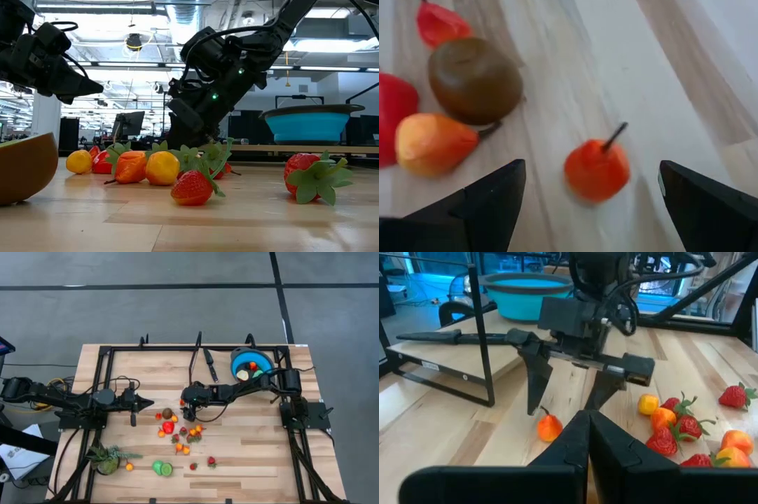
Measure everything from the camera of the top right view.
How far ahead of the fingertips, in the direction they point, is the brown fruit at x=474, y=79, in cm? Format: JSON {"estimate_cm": 2.7}
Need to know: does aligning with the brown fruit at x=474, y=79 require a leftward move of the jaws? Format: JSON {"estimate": true}
